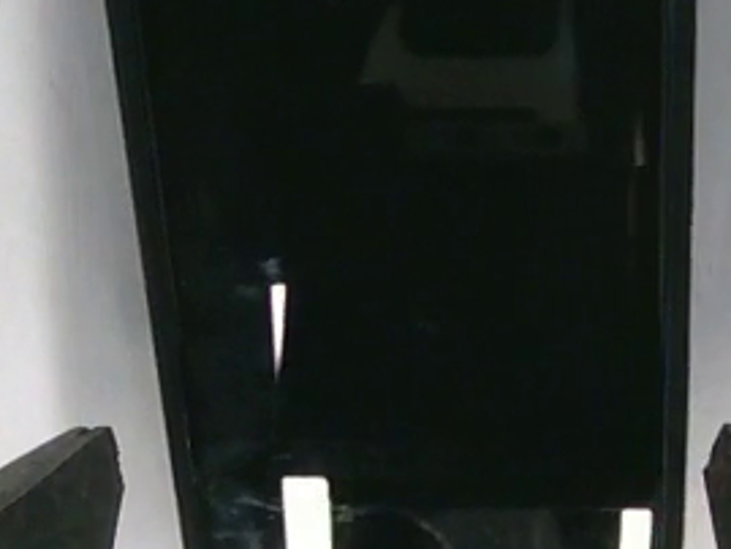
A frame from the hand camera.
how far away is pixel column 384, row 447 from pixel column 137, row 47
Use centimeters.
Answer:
6.6cm
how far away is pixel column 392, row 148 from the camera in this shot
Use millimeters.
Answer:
145mm
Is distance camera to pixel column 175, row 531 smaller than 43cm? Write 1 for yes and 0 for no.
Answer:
1
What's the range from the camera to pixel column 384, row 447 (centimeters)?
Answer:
15.7cm
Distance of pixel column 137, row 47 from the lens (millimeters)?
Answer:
143mm
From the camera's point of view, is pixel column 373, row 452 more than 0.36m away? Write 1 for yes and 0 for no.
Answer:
0
